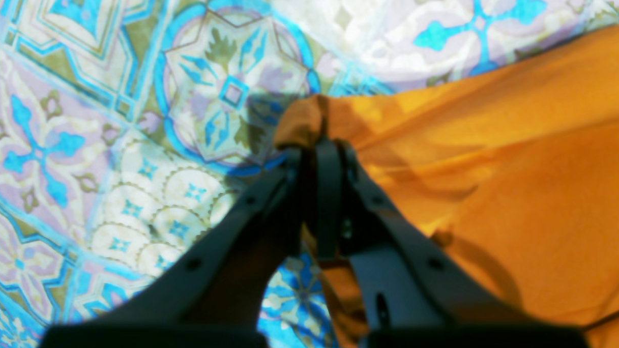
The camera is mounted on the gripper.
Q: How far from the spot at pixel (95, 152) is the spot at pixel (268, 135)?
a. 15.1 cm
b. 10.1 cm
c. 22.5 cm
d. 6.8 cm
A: b
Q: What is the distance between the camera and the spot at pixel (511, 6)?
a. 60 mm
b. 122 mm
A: b
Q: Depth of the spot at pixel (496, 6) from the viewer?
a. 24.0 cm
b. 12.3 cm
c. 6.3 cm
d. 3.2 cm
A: b
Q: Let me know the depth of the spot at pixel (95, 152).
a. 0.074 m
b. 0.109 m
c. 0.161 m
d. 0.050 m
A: c
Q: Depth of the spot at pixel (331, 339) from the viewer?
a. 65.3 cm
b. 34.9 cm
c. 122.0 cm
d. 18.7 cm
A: d
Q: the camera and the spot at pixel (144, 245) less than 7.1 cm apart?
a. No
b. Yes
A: a
